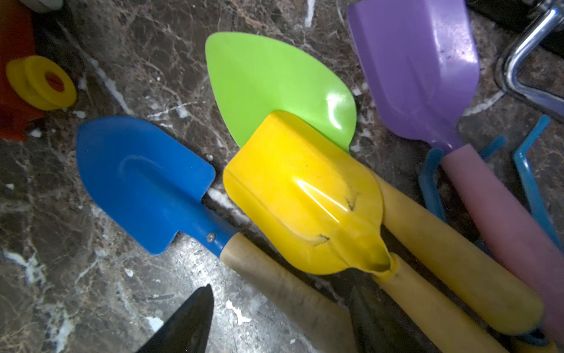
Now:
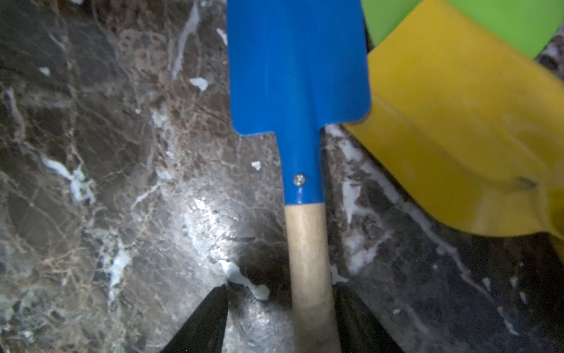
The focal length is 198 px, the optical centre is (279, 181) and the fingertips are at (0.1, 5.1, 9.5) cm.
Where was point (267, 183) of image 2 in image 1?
[180, 250]
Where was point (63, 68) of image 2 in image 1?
[24, 182]
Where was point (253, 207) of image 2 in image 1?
[171, 270]
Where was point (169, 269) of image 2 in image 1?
[106, 331]
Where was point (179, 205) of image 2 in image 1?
[113, 275]
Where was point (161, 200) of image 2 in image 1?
[99, 273]
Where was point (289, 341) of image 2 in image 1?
out of view
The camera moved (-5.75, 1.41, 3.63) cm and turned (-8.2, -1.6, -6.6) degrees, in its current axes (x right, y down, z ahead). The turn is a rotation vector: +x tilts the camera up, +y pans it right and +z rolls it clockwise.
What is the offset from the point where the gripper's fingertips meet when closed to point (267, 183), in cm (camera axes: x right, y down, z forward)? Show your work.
Match in image 1: (180, 250)
Lens distortion: small
Corrected for the turn = (180, 250) rotated by (8.2, 1.6, 6.6) degrees = (185, 208)
Shift in x = 185 - 267 = -82 px
Pixels from centre = 185 - 279 = -94 px
Depth = (focal length · move right - pixels from centre · move ahead) / shift = (198 · (-5.75) - (-94) · 3.63) / (-82) = (-1138.5 - (-341.22)) / (-82) = -797.28 / (-82) = 9.7 cm
Right of the camera = (x - centre x) · depth / focal length = (267 - 279) · 9.7 / 198 = -0.6 cm
Down from the camera = (y - centre y) · depth / focal length = (183 - 181) · 9.7 / 198 = 0.1 cm
Offset = (right, down, depth) - fingertips = (-0.6, 0.1, 9.7) - (0.1, 5.1, 9.5) = (-0.7, -5.0, 0.2) cm
Between the fingers? no
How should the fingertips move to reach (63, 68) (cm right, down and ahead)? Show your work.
Match in image 1: (24, 182)
Lens distortion: small, but non-square pixels can throw off triangulation
Depth by eye ≈ 9.6 cm
Right of the camera ≈ -10.5 cm
Down from the camera ≈ -5.2 cm
Offset = (right, down, depth) - fingertips = (-10.5, -5.2, 9.6) - (0.1, 5.1, 9.5) = (-10.6, -10.3, 0.1) cm
Between the fingers? no
